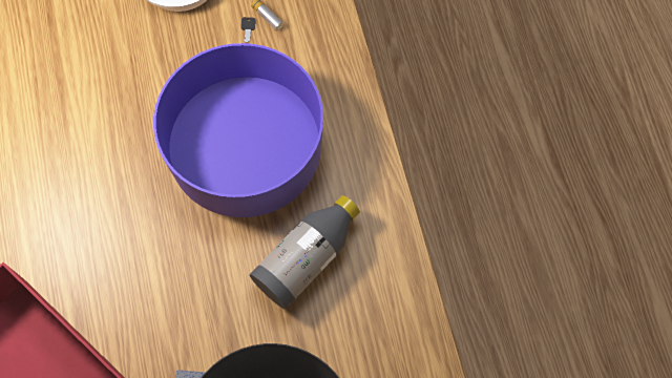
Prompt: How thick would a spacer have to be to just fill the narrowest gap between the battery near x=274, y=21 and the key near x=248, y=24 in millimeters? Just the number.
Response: 8

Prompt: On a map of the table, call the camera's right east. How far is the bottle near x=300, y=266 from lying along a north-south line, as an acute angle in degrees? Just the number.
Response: 41

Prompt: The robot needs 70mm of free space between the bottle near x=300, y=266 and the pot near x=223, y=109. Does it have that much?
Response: No.

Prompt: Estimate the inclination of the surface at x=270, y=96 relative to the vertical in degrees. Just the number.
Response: 90

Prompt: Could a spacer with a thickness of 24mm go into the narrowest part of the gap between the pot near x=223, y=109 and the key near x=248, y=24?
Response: Yes.

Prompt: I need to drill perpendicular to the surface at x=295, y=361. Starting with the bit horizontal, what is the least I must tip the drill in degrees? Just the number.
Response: 14

